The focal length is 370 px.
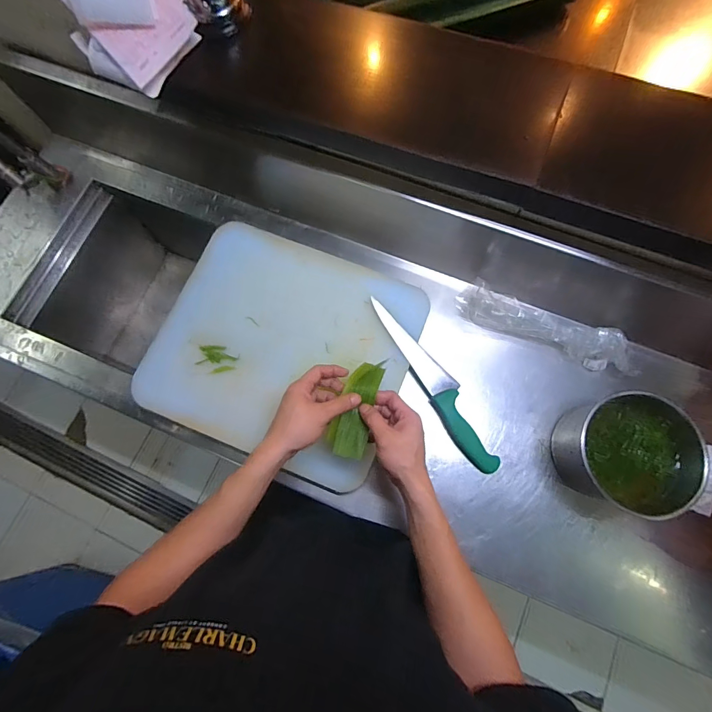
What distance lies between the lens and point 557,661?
120.2 cm

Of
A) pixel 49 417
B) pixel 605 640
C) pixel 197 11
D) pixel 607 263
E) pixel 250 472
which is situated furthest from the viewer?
pixel 49 417

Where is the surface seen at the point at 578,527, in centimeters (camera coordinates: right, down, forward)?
(32.9, 25.4, 55.0)

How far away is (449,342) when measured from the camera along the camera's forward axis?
2.036 ft

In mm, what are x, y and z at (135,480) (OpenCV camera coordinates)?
(-871, 490, 1470)

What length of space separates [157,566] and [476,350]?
519mm

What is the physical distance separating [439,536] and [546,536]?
236 mm

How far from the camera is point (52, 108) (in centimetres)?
68.1

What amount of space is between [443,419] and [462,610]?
0.256 metres

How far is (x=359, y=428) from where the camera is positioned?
0.481 m

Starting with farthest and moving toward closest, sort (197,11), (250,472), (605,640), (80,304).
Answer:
(605,640), (80,304), (197,11), (250,472)

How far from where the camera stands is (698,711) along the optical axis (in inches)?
42.51

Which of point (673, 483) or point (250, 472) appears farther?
point (673, 483)

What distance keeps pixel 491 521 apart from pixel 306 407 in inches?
13.24

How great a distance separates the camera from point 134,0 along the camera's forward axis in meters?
0.432

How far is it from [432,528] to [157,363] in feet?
1.551

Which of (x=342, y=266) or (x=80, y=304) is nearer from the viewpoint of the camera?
(x=342, y=266)

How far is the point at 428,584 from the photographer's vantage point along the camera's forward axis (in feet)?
1.373

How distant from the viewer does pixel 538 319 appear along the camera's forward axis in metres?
0.597

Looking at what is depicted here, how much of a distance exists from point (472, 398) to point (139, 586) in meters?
0.486

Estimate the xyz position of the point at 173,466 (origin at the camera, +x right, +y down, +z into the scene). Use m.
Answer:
(-0.709, 0.427, 1.445)

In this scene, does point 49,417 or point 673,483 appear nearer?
point 673,483

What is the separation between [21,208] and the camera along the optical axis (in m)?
0.707
